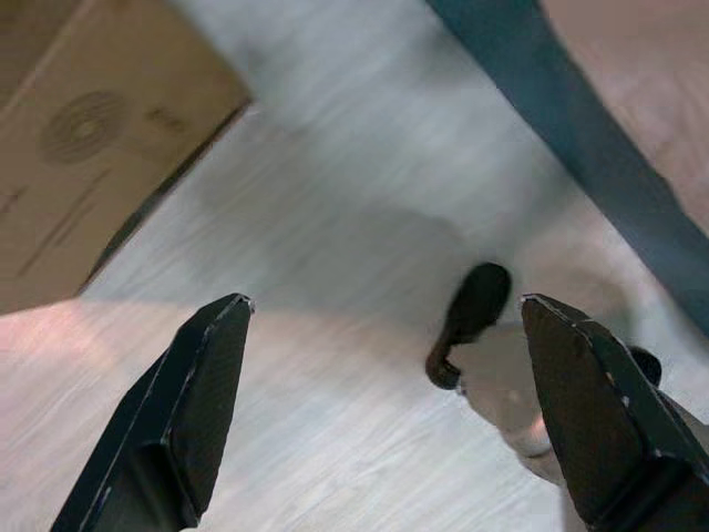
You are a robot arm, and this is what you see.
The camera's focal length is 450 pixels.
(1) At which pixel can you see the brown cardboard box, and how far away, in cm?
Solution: (90, 145), 36.7 cm
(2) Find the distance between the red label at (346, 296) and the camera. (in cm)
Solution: I can't answer that: there isn't a red label in the photo.
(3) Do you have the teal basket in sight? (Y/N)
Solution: N
